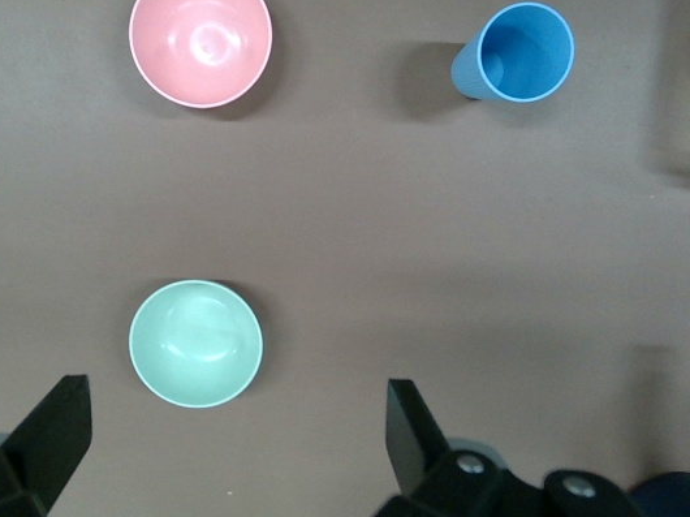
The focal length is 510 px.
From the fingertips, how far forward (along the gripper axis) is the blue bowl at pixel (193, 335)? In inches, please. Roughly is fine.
15 in
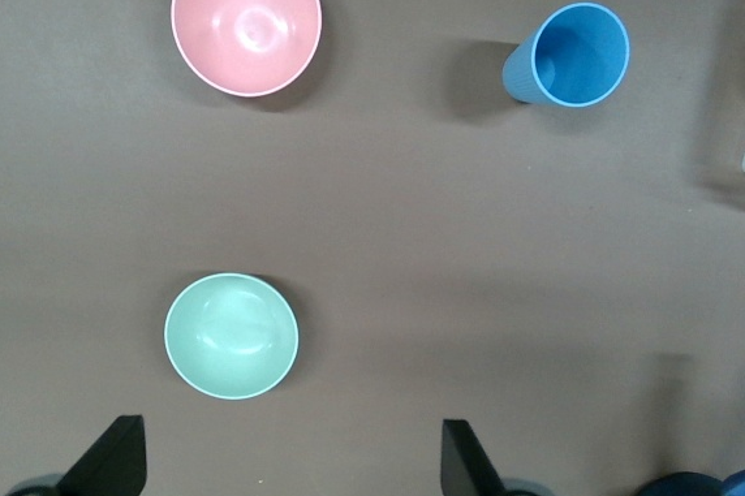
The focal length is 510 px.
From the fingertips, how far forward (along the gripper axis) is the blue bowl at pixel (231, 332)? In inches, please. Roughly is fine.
15 in
